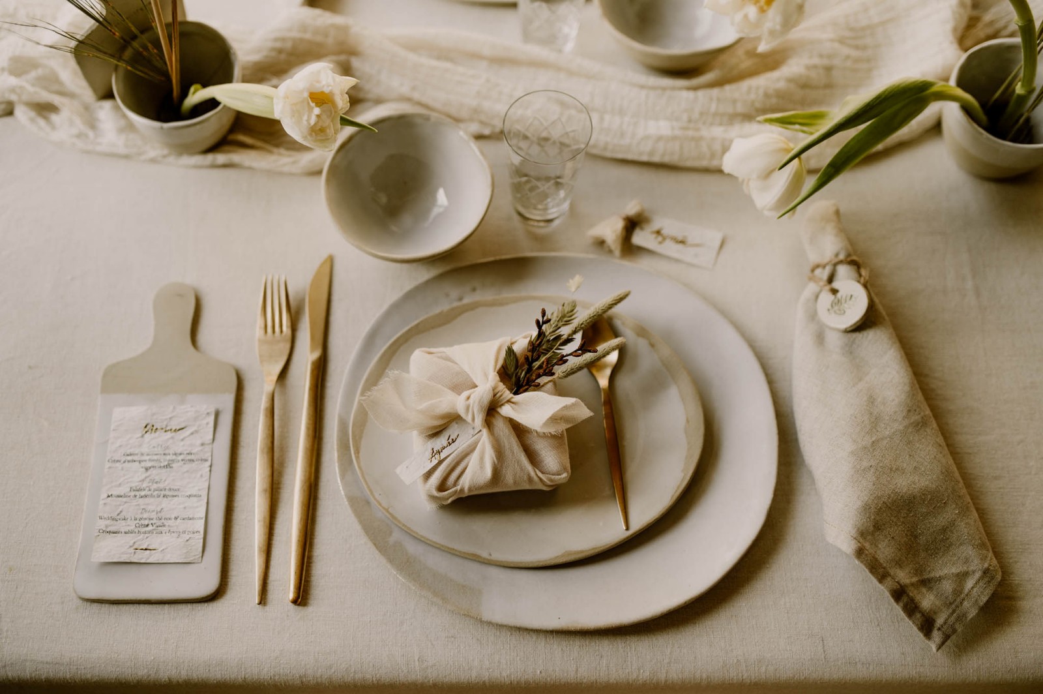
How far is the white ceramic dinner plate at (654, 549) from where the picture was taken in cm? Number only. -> 51.1
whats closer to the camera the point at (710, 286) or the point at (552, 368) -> point at (552, 368)
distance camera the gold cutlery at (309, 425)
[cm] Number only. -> 54.2
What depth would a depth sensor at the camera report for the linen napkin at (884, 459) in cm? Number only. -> 51.2
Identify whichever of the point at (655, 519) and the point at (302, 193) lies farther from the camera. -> point at (302, 193)
